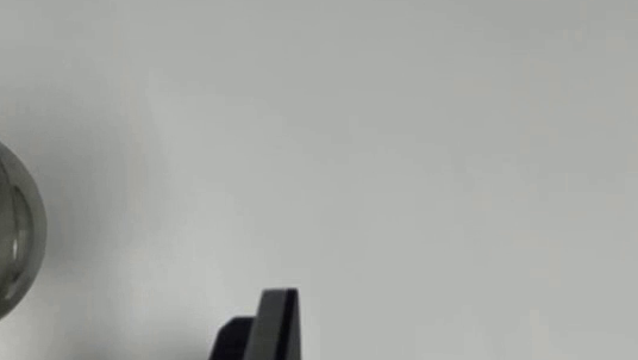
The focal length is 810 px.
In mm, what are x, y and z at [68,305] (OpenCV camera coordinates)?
(-127, 65, 421)

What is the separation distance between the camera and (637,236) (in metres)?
0.790

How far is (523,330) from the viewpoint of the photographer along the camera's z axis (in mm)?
676

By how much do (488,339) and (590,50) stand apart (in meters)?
0.275

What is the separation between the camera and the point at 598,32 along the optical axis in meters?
0.725

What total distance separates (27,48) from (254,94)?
5.23 inches

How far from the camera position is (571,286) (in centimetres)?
71.8

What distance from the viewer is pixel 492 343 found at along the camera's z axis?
2.131 ft

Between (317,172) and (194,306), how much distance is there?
11.8 centimetres

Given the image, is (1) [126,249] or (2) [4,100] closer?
(2) [4,100]

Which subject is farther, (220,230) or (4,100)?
(220,230)

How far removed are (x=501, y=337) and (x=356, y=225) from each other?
19.3 cm

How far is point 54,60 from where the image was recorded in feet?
1.355

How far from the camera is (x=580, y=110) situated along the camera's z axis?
71.5 cm

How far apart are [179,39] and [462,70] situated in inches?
9.44

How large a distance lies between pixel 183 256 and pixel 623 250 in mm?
485

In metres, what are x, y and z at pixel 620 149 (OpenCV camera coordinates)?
(0.287, -0.029, 0.761)

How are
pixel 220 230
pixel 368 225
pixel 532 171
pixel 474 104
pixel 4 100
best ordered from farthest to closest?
1. pixel 532 171
2. pixel 474 104
3. pixel 368 225
4. pixel 220 230
5. pixel 4 100

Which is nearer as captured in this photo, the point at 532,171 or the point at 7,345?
the point at 7,345

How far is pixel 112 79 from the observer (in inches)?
17.04

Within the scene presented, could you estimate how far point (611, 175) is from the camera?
2.473ft

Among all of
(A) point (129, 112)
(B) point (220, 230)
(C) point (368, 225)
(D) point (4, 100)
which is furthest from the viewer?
(C) point (368, 225)

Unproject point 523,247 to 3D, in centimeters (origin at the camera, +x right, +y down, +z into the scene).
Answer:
(17.1, 5.7, 67.0)
